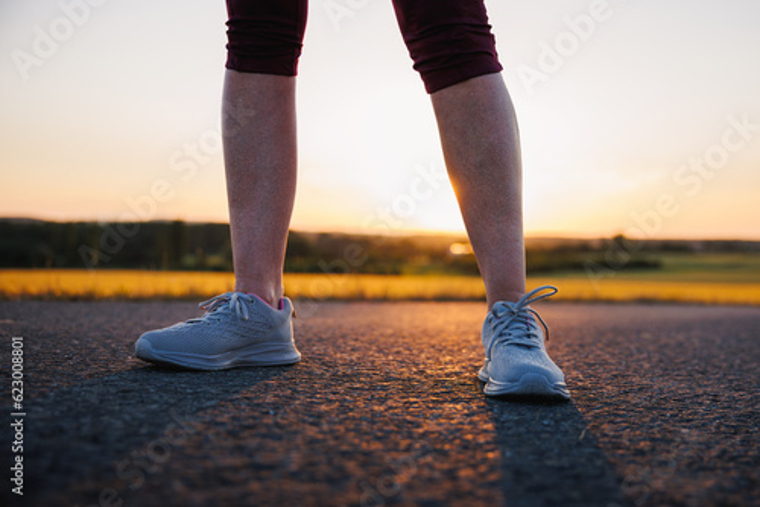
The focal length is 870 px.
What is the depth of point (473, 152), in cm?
131.4
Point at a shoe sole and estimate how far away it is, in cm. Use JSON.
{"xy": [221, 358], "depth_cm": 132.5}
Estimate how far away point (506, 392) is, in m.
1.180
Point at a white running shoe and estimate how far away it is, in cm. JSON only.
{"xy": [225, 336], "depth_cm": 133.2}
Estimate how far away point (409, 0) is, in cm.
134.1
